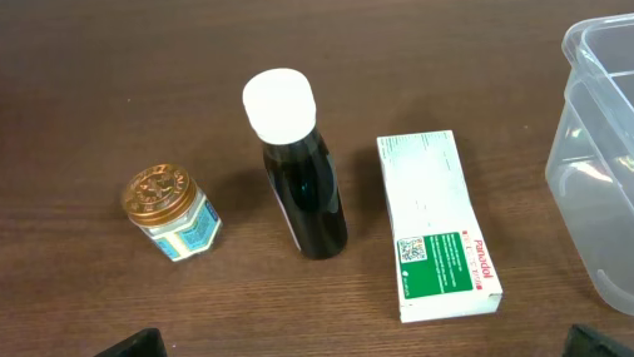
The white-and-green carton near x=449, y=283 lands on which side, left or right, if the image is flipped side-to-side?
left
Moving the white-and-green carton near x=449, y=283 the greatest distance sideways to touch a side border, which border, right or left, would it touch?
left
